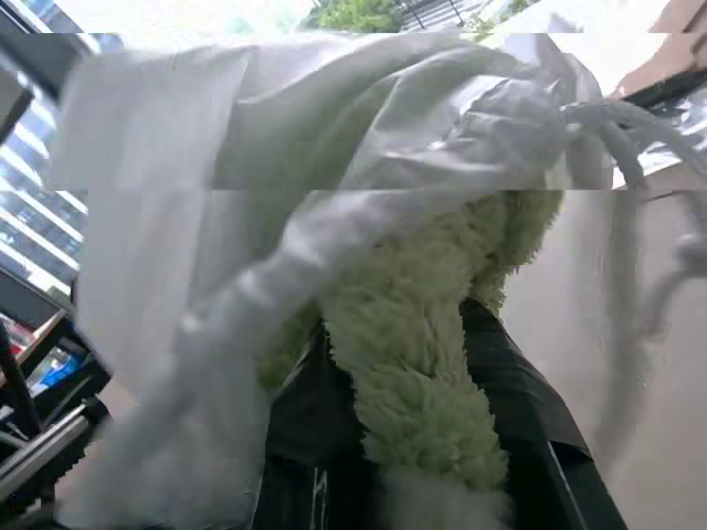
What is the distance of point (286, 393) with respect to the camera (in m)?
0.06

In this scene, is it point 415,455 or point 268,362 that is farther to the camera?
point 268,362

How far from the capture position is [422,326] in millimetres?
60

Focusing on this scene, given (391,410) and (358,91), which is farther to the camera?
(358,91)

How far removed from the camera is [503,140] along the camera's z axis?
0.07 m

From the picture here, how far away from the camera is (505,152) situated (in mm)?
70

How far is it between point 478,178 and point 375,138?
0.02 meters

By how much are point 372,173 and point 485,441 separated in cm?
4.2

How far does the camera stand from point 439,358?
0.06 m

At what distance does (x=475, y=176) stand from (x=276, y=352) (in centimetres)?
4.4

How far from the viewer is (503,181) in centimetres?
7.0

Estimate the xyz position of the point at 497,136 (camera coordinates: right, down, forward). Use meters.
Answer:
(0.024, -0.021, 0.071)

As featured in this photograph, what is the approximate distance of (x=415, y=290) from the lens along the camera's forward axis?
0.06m

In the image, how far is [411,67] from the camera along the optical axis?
83 mm

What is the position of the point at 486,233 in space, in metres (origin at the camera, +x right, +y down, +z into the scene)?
(0.024, -0.005, 0.076)

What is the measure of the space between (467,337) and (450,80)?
1.84 inches

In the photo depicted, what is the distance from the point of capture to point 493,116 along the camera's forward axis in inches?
2.84

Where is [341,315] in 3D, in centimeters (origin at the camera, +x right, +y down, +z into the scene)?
(-0.1, 0.7, 6.1)
